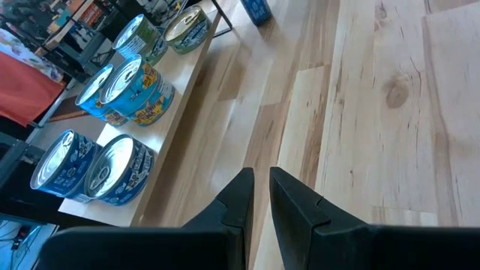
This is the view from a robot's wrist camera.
the silver-lidded tuna tin at (117, 175) fingertip range:
218 mm
Euclidean distance to the blue-labelled tin at (257, 14) from fingertips:
381 mm
the silver lid at (112, 161) forward offset from the fingertips along the tool axis:
171 mm
left or right from the jaws to the silver lid at (112, 161):
left
